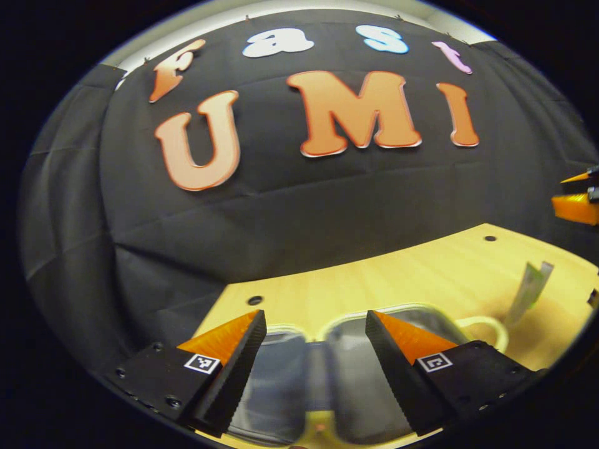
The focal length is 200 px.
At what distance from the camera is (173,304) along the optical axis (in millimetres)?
623

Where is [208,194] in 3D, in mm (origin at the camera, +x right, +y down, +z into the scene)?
(-291, -107, 586)

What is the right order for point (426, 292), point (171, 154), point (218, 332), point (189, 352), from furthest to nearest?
point (171, 154), point (426, 292), point (218, 332), point (189, 352)

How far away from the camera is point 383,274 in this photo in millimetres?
563

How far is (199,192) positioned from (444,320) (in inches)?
29.42

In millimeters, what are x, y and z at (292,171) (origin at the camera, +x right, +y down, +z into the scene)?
(-21, -178, 568)

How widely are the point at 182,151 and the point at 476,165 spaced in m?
1.057

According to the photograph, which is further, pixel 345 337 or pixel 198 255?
pixel 198 255

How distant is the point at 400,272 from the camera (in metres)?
0.545

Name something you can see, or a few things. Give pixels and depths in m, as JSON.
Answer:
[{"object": "wooden table", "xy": [390, 280], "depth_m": 0.520}, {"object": "small suitcase", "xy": [346, 364], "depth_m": 0.260}]

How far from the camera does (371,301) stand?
45.6 centimetres

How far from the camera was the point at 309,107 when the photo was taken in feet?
1.602

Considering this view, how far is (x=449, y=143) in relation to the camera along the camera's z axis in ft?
1.712

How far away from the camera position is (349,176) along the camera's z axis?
576 mm

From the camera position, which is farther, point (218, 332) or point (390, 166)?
point (390, 166)

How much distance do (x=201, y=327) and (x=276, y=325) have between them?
254mm

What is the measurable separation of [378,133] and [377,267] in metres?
0.489

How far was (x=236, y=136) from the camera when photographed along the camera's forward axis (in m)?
0.521
